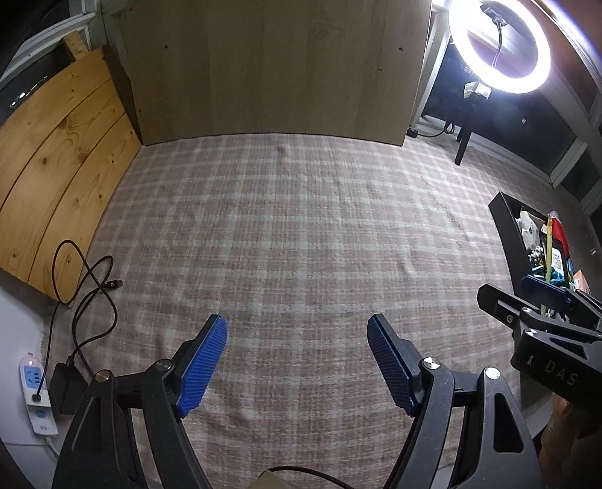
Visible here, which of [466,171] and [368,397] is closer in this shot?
[368,397]

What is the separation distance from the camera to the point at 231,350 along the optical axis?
231mm

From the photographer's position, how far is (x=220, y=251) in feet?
0.942

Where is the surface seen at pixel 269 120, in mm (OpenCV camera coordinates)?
(-60, -277, 408)

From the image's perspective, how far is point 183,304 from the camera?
249mm

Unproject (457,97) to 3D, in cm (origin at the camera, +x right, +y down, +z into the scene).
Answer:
(40.1, -40.2, 36.7)

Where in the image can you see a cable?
(100, 286)

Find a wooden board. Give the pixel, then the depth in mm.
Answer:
[275, 67], 311 mm

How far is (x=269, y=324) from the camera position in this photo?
248 mm

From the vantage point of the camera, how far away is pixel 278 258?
28.7 centimetres

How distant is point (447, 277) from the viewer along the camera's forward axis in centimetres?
28.9

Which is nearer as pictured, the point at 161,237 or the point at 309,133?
the point at 161,237

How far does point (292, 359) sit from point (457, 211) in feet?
1.272

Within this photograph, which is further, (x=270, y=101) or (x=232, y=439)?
(x=270, y=101)

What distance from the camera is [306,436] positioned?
0.189 metres

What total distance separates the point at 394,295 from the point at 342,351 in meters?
0.098

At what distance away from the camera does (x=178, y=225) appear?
0.304 metres

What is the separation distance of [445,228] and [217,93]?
19.39 inches

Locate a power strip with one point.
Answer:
(35,394)

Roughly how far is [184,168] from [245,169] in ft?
0.397

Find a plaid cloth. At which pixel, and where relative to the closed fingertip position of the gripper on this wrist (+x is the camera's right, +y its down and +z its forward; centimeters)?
(301, 233), offset (0.4, -6.5, 17.4)

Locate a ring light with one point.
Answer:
[500,45]
